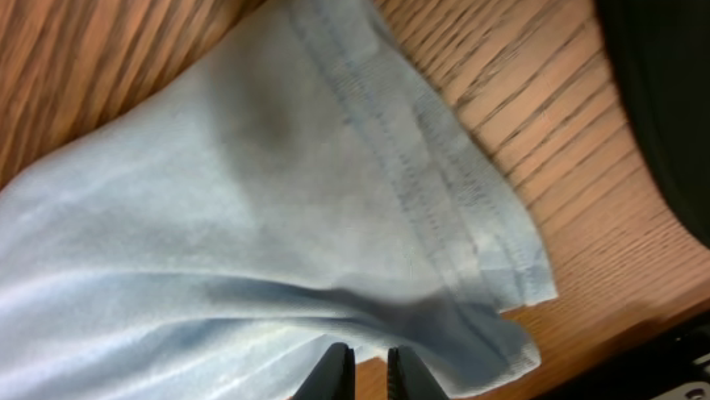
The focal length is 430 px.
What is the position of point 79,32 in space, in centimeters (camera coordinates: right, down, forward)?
(-7.2, -4.4, 11.4)

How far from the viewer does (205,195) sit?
141 millimetres

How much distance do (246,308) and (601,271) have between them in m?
0.157

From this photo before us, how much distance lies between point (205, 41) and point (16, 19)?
46 mm

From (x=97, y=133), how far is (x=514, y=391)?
0.248m

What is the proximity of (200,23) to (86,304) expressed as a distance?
0.115 m

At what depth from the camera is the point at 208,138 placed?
130mm

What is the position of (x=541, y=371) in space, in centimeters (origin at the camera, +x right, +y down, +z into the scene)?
(10.9, 10.0, 24.2)

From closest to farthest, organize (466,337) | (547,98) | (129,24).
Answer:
(129,24) < (547,98) < (466,337)

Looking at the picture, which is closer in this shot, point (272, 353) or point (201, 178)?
point (201, 178)

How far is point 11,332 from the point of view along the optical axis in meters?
0.168

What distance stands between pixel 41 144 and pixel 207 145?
0.170 ft

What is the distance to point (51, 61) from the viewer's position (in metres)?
0.118

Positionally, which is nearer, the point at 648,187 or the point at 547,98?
the point at 547,98

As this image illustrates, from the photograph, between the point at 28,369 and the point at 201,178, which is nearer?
the point at 201,178

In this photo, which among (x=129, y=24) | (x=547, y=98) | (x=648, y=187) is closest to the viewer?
(x=129, y=24)

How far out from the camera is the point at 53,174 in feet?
0.438

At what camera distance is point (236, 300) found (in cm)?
16.3

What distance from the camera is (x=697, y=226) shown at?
0.165 m

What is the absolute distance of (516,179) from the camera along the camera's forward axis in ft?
0.503

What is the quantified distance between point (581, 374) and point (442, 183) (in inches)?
6.58

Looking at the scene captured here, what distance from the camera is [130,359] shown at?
180 mm

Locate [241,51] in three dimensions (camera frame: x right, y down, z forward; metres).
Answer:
(-0.031, -0.040, 0.118)
